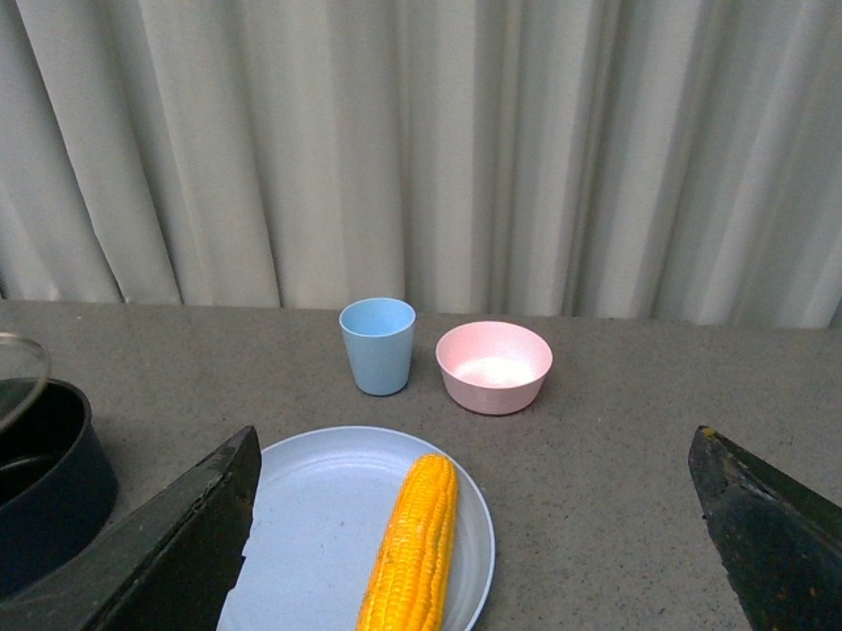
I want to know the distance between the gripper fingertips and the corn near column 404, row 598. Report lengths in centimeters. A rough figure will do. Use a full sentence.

From the end effector fingertips to the corn near column 404, row 598 it is 25 cm.

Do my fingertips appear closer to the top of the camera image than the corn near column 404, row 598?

Yes.

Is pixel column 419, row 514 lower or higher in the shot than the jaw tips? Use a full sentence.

Pixel column 419, row 514 is lower in the shot.

